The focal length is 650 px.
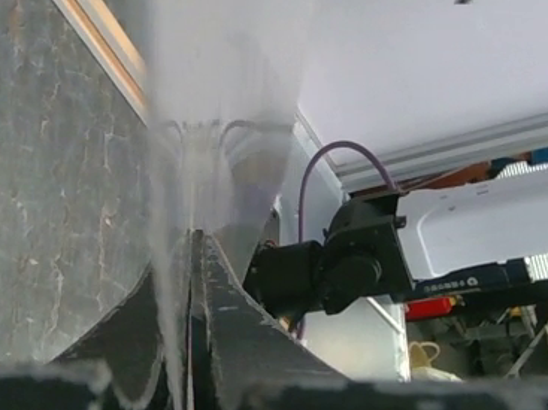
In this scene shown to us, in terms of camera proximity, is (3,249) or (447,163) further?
(447,163)

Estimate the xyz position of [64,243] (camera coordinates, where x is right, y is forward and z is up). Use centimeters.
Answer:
(-12.6, 38.0, -2.3)

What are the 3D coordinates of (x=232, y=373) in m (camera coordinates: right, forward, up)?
(-0.005, 0.073, -0.019)

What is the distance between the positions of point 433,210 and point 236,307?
0.444 meters

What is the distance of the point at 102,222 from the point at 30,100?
0.093 m

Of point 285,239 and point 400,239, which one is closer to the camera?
point 400,239

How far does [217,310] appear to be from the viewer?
0.313 feet

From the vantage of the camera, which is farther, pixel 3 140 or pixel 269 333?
pixel 3 140

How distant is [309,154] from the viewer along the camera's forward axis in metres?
0.859

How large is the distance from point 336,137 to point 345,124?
28 mm

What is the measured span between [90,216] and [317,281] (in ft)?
0.715

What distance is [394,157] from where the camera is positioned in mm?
920

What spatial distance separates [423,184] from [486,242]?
40.6cm

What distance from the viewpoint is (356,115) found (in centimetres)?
87.1

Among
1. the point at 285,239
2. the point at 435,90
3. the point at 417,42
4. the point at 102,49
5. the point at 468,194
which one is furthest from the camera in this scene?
the point at 435,90

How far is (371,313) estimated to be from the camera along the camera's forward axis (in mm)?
960

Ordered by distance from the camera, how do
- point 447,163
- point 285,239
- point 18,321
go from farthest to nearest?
1. point 447,163
2. point 285,239
3. point 18,321

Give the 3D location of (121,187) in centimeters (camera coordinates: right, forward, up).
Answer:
(-10.9, 44.9, 1.3)

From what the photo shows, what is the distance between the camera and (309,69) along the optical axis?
0.806 meters

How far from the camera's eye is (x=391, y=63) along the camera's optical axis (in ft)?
2.608

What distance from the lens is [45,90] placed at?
0.392 metres

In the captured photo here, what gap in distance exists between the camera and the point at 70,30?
16.97 inches

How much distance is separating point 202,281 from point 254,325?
0.065ft
